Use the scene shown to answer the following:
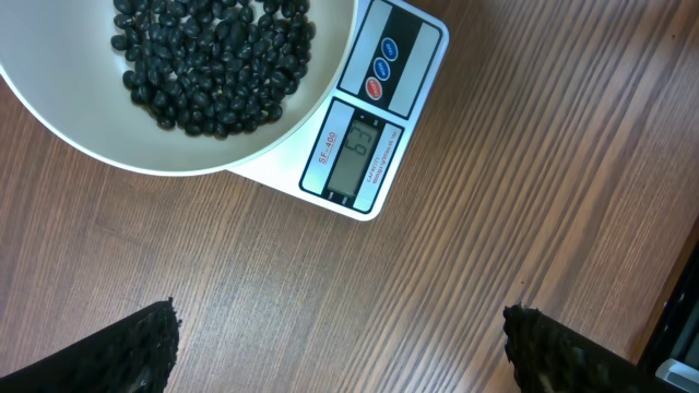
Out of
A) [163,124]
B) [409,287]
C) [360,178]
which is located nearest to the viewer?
[163,124]

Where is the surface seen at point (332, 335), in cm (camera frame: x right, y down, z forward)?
(-1.5, 11.1, 28.4)

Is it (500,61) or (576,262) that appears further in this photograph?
(576,262)

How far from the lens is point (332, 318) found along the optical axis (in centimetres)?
28.3

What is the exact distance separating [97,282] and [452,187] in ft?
0.928

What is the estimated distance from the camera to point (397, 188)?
0.274 metres

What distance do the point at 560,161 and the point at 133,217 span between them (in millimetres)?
333

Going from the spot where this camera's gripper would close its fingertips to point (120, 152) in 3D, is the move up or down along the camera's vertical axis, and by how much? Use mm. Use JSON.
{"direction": "up", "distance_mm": 56}

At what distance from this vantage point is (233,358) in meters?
0.281

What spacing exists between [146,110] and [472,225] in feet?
0.794

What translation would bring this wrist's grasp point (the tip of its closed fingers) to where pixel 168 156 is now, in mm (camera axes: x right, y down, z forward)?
(-95, -55, 90)

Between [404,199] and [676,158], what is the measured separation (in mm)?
225

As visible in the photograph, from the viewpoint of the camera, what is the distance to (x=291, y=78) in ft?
0.719

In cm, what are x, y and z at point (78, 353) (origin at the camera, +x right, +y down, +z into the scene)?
(-5.0, 2.9, 6.5)

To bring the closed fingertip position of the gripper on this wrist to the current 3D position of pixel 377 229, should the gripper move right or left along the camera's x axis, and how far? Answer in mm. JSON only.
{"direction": "right", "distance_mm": 21}

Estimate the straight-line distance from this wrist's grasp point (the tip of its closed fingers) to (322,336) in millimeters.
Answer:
205

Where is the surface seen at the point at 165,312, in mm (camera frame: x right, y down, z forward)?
(-47, 29, 90)

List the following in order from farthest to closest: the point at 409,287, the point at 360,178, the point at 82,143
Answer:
the point at 409,287
the point at 360,178
the point at 82,143

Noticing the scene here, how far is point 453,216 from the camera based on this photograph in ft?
0.916

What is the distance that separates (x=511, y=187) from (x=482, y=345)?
0.436ft

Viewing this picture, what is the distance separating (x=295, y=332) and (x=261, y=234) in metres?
0.084

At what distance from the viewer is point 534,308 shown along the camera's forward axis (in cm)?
29.2

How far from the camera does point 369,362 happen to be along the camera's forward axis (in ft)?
0.947

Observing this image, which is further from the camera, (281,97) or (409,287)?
(409,287)

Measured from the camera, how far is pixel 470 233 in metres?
0.281

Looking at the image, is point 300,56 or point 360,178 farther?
point 360,178

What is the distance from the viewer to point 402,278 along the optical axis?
282 mm
